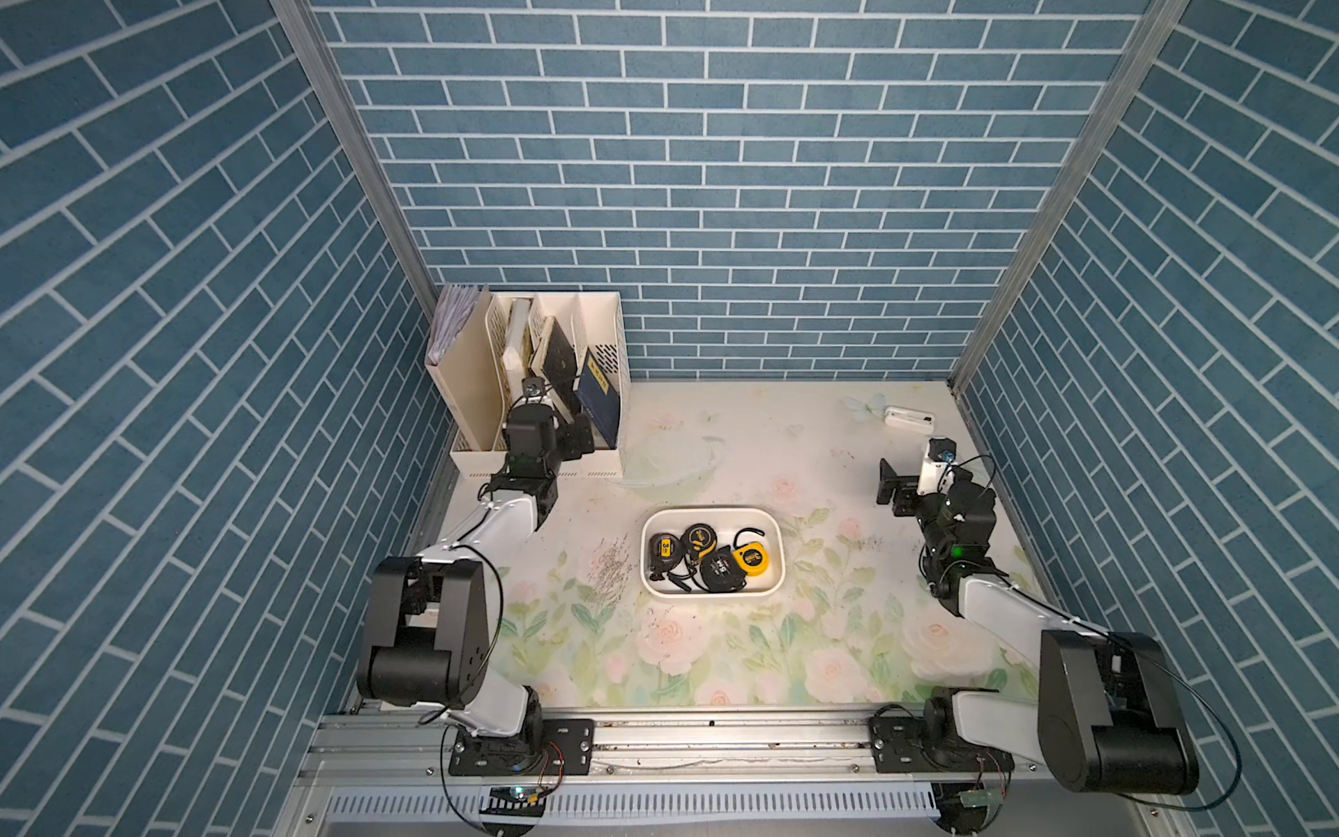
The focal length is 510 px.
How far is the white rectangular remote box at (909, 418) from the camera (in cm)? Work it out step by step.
True size ≈ 11.5 cm
Edges: (884, 412), (934, 425)
Apparent size = sqrt((934 - 884)^2 + (425 - 412)^2) = 52 px
Distance = focal length * true size / apparent size = 510 * 11.5 / 52 = 112.8 cm
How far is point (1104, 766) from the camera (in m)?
0.42
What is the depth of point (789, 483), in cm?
105.2
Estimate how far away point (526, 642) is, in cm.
85.2
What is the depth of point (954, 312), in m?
1.13
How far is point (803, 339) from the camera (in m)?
1.17
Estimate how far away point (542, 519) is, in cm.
68.3
